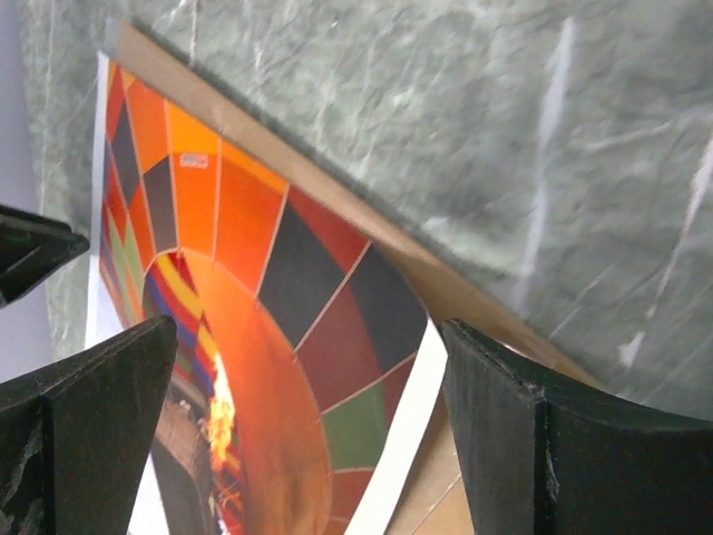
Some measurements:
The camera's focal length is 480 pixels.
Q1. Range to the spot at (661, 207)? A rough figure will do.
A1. 127 mm

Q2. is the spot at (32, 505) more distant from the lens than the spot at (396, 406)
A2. No

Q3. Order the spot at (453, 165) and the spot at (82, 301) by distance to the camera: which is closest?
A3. The spot at (453, 165)

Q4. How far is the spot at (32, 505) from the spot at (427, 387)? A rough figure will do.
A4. 134 mm

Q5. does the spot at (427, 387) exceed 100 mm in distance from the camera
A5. Yes

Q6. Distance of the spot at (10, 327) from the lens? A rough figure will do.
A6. 493 mm

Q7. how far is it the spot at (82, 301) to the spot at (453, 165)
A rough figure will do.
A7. 388 mm

